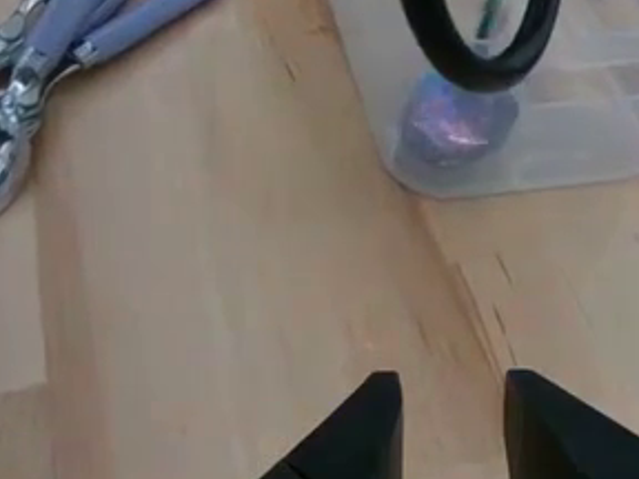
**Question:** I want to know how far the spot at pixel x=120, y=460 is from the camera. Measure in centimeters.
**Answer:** 21.6 centimetres

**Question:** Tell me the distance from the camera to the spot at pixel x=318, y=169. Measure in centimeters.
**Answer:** 29.0 centimetres

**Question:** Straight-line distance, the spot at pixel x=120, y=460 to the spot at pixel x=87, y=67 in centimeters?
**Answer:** 17.1 centimetres

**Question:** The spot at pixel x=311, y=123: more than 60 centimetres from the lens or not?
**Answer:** no

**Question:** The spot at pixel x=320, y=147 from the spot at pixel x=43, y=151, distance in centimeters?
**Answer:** 10.6 centimetres

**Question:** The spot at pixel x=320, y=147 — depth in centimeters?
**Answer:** 29.6 centimetres

